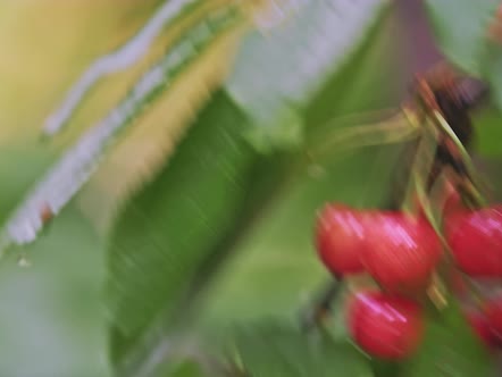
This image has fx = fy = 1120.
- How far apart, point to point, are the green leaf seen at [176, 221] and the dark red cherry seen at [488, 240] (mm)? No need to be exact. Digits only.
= 76
